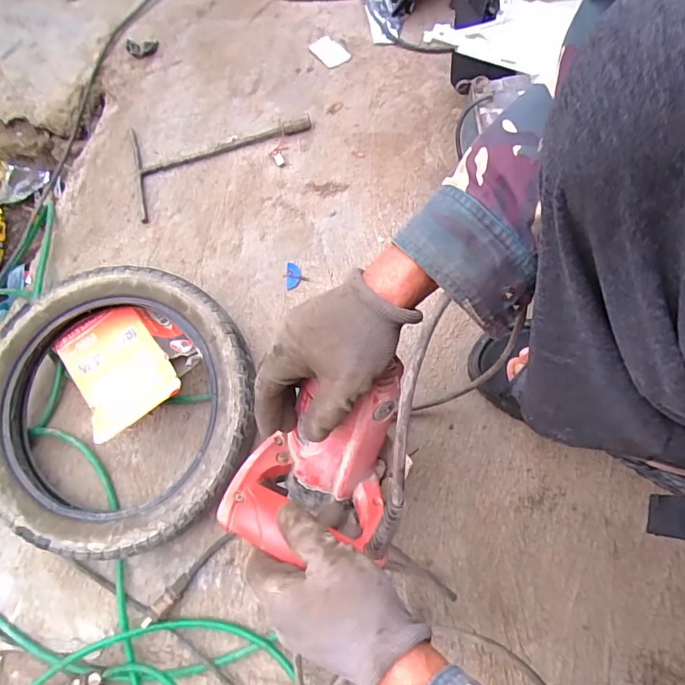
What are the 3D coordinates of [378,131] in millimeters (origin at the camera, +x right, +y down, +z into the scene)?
(53, -313, 682)

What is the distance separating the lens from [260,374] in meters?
0.354

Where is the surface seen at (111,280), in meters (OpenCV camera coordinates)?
(-0.284, -0.076, 0.565)

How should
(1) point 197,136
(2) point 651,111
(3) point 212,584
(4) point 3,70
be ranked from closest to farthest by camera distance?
(2) point 651,111
(3) point 212,584
(1) point 197,136
(4) point 3,70

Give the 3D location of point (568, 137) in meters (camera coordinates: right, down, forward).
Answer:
(0.096, -0.087, 0.195)

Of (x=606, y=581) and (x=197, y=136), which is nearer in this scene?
(x=606, y=581)

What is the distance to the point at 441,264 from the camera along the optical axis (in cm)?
30.6

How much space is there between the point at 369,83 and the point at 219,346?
0.470m

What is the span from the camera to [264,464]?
401 mm

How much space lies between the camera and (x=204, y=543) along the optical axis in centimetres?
54.2

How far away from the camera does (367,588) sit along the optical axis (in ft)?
0.993

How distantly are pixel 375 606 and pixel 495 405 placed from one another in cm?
30.1

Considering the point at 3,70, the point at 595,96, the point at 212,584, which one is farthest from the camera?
the point at 3,70

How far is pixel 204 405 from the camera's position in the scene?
0.589 meters

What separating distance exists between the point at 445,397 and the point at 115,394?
0.382 m

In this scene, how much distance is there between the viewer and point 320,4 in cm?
74.2

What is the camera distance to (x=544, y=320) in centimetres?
31.1

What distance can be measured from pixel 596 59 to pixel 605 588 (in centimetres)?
50.0

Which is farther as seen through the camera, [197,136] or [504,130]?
[197,136]

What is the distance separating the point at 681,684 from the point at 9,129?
4.175 ft

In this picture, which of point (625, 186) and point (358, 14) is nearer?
point (625, 186)

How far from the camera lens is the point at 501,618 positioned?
48.3cm

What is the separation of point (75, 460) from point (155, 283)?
255 millimetres
